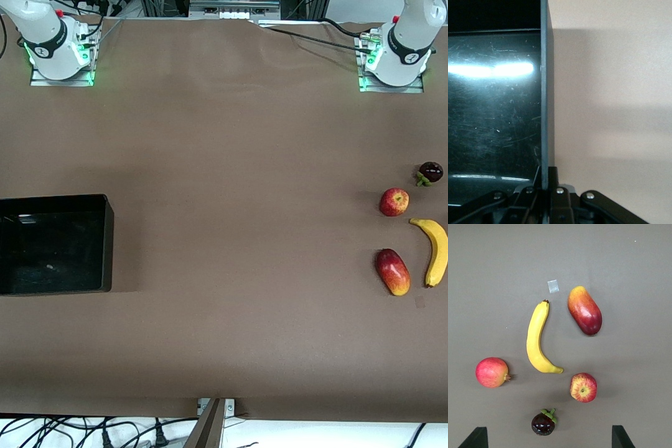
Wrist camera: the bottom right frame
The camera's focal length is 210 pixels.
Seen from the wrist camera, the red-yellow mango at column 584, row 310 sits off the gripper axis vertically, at 0.128m up.
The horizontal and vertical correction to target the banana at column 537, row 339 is 0.057m left and 0.061m up.
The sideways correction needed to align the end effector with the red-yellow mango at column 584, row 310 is 0.056m right.
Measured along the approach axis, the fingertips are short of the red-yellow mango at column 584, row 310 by 0.333m.
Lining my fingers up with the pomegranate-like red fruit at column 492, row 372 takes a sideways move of 0.162m left.
